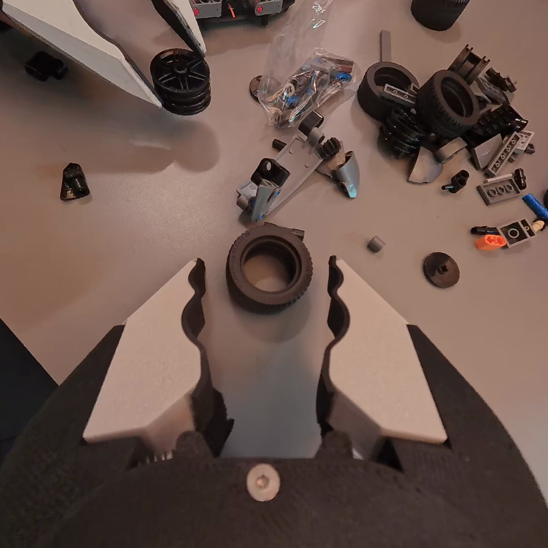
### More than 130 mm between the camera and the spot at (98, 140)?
Yes.

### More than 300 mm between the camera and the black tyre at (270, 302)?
No.

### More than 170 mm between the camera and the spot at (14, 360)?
Yes.

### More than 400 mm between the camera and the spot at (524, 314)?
No.

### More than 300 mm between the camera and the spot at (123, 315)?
No.

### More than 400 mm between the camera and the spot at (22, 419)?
No.

